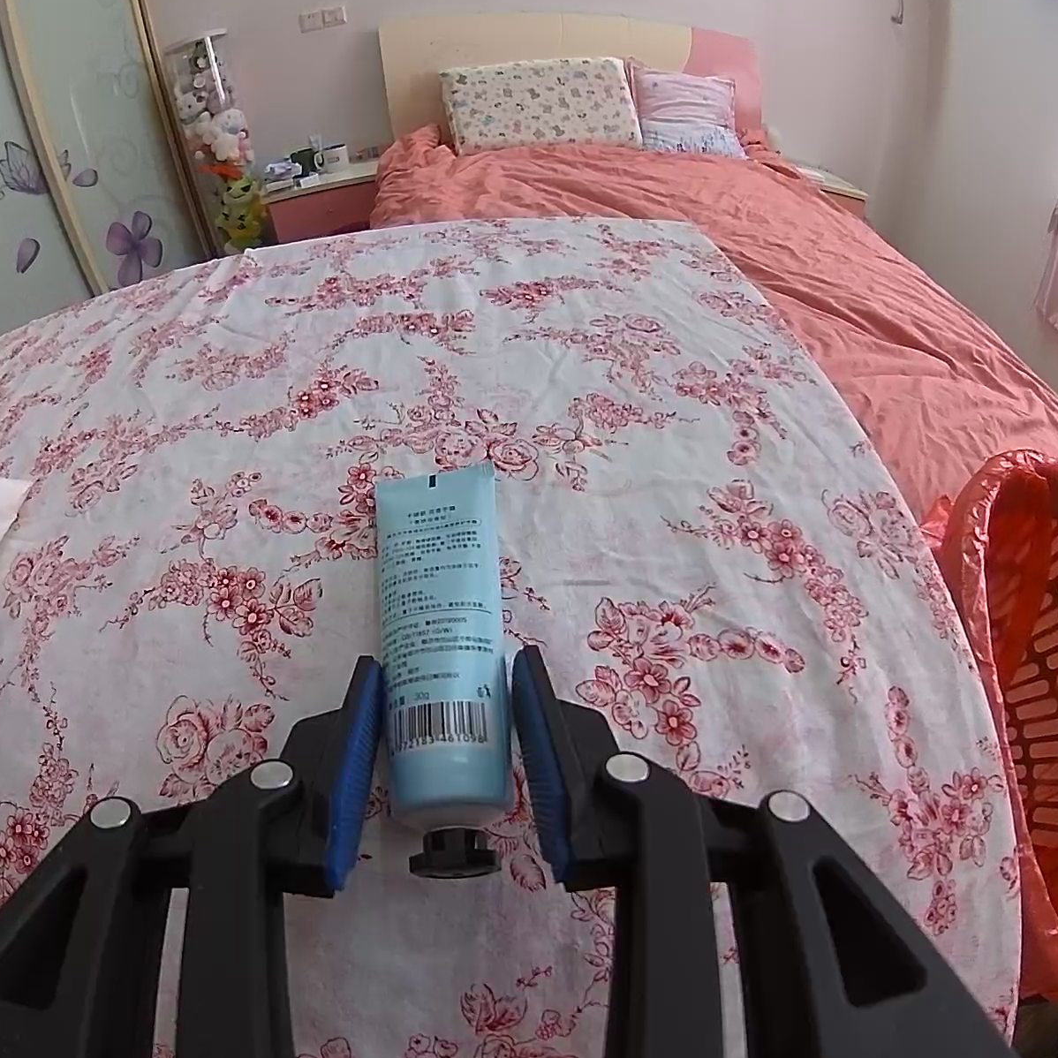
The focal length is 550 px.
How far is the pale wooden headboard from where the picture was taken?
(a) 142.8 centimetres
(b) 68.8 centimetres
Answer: a
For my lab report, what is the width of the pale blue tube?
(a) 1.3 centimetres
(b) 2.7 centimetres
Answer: b
